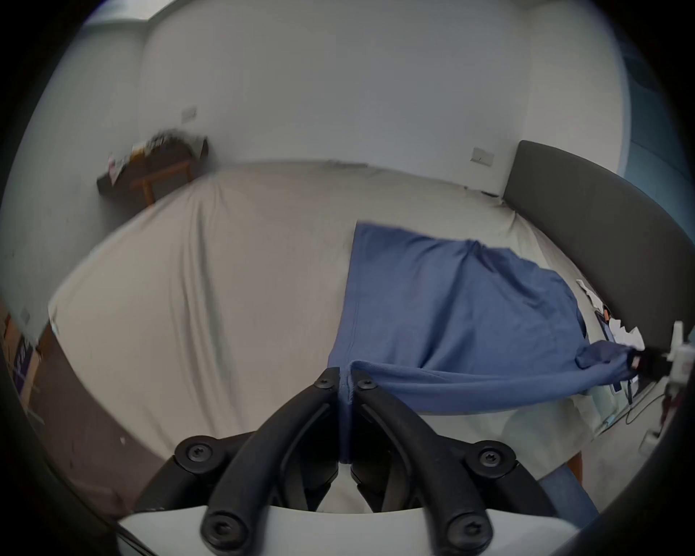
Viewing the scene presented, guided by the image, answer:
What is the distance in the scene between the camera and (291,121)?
107.7 cm

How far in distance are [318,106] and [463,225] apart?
116.8 cm

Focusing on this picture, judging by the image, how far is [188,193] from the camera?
525 mm

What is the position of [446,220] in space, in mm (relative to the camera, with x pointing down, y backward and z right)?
(-172, -551, 292)

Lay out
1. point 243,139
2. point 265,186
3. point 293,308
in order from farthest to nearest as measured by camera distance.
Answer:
point 243,139
point 265,186
point 293,308

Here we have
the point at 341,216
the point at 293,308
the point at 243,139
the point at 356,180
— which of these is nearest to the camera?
the point at 293,308

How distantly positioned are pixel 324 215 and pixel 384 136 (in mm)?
1028

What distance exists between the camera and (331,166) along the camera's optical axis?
2.779 ft

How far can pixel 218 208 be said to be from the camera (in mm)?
451

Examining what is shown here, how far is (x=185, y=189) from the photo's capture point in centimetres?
55.5

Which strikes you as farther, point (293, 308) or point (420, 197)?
point (420, 197)

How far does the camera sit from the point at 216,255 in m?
0.328

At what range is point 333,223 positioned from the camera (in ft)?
1.447

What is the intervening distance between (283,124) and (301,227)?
1199 mm

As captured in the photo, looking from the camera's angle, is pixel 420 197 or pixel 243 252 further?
pixel 420 197

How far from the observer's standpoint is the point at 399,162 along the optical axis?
120.4 cm

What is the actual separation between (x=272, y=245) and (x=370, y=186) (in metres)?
0.464

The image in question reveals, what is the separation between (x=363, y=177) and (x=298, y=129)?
2.614 feet

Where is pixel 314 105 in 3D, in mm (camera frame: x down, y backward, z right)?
(-1105, -997, -215)

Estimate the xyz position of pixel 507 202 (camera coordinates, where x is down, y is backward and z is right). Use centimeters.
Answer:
(-50.3, -103.4, 105.5)

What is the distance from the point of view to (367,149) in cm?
117.3

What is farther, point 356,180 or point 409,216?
point 356,180

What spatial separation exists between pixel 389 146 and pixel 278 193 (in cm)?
97.2
